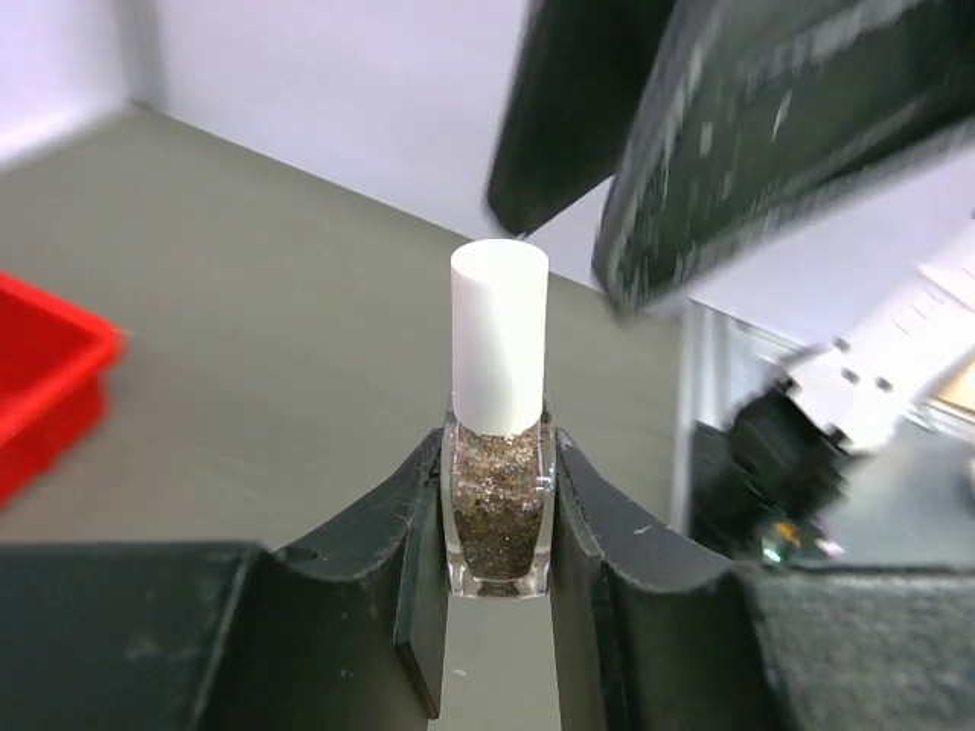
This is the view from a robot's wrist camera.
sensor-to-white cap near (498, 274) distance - 0.086 m
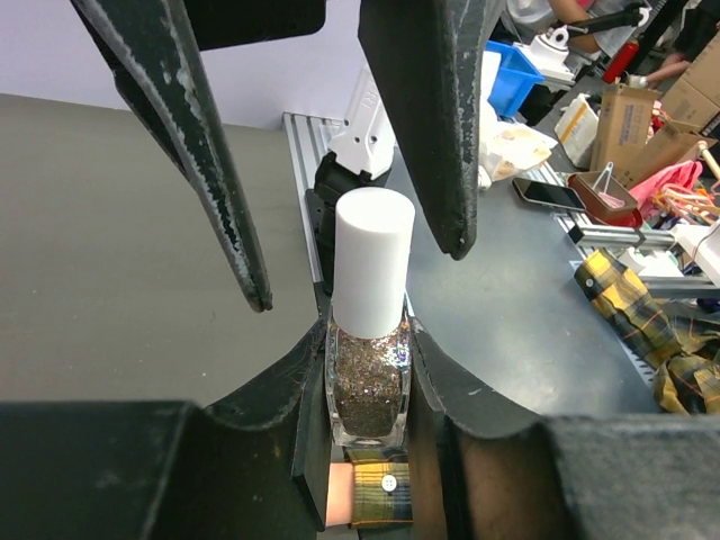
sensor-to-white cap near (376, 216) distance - 0.081 m
